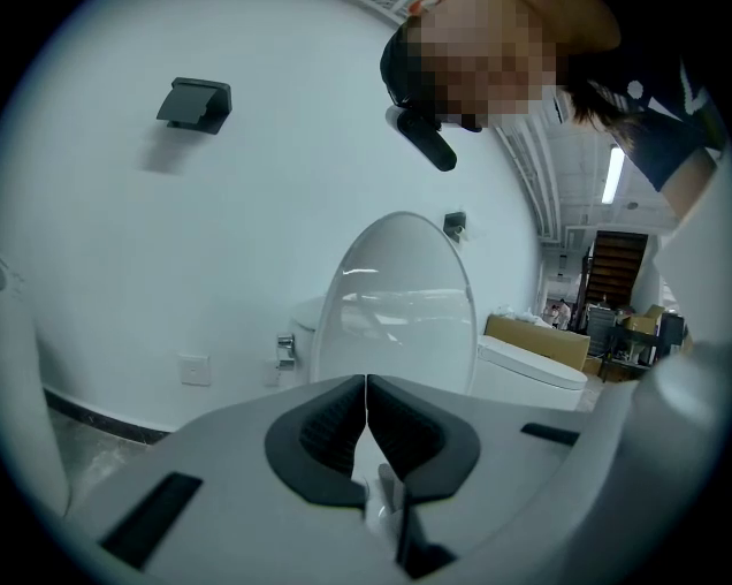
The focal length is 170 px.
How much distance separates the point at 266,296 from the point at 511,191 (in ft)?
7.415

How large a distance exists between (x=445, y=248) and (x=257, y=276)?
47.7cm

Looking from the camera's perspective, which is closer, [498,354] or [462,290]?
[462,290]

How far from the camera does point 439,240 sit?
0.336m

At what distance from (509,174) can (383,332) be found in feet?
7.272

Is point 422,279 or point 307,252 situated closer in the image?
point 422,279

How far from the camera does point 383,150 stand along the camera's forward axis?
0.583m

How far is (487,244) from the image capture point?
3.646ft

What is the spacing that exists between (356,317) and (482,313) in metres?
1.347

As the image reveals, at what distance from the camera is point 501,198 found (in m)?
1.197

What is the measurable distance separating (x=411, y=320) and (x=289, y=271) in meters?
0.365

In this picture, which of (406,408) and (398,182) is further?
(398,182)

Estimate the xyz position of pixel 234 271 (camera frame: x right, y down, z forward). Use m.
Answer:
(-0.349, -0.057, 0.397)

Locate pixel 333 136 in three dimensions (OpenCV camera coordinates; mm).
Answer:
(-113, -537, 475)

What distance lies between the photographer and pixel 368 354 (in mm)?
243

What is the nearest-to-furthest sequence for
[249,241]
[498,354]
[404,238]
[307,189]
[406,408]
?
[406,408] → [404,238] → [249,241] → [307,189] → [498,354]

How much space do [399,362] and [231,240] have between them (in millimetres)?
495

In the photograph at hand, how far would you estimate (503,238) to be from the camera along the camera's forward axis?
126.6 cm

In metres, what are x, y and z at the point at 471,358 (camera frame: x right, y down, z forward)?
(0.241, 0.152, 0.350)

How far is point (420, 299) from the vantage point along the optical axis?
0.303 metres

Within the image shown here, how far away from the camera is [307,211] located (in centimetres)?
47.8

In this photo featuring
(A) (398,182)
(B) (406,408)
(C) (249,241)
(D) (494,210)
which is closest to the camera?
(B) (406,408)

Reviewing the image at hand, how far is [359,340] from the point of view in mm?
236
